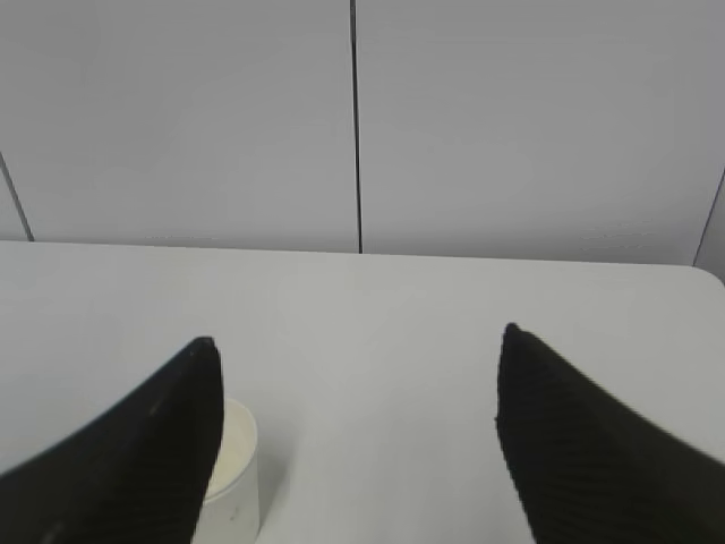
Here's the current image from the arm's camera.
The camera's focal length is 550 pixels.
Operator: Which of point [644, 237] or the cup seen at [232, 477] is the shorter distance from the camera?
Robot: cup seen at [232, 477]
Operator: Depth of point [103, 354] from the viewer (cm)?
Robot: 51.3
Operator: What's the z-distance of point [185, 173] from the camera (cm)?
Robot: 62.5
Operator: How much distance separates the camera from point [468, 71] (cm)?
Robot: 54.0
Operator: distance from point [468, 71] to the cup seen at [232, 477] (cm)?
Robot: 41.6
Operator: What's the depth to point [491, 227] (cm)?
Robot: 63.2
